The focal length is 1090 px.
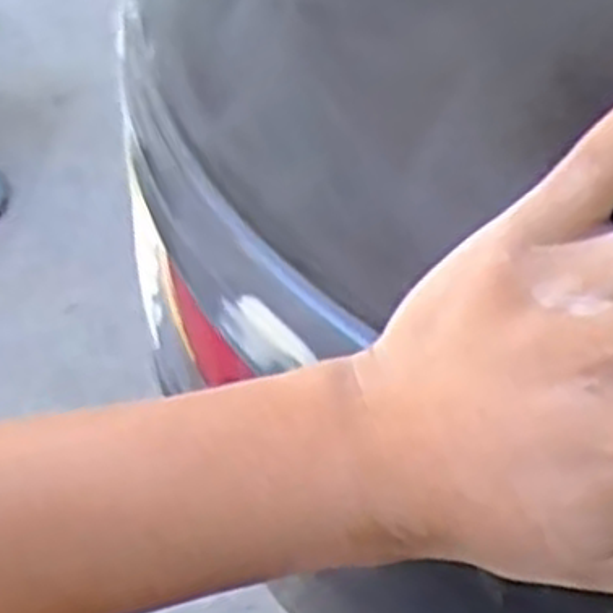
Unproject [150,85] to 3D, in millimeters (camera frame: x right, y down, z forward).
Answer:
(-60, -85, 433)

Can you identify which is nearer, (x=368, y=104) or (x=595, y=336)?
(x=595, y=336)

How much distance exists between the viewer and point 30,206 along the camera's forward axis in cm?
140.4

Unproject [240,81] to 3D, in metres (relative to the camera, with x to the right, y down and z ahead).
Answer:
(-0.022, -0.074, 0.370)

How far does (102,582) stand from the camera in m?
0.303

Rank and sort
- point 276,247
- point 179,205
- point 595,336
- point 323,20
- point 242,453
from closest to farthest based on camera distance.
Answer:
point 595,336 → point 242,453 → point 323,20 → point 276,247 → point 179,205

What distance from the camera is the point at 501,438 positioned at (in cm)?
27.4

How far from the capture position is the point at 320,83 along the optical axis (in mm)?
336

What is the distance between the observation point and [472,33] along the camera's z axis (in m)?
0.285

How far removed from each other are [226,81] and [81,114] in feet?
3.825

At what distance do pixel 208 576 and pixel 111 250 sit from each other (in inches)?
44.08

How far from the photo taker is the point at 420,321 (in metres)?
0.299

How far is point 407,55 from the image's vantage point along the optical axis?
11.90 inches

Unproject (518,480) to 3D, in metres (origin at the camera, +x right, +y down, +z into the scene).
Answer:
(0.054, 0.044, 0.273)

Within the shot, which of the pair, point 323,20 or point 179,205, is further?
point 179,205

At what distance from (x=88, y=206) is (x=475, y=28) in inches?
46.39

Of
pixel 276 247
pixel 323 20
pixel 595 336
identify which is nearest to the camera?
pixel 595 336

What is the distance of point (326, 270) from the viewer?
347 millimetres

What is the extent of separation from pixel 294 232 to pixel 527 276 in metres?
0.106

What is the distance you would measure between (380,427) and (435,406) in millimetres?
17

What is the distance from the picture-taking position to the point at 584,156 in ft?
0.845

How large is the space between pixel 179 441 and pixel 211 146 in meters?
0.127

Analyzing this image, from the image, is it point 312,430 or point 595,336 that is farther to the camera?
point 312,430
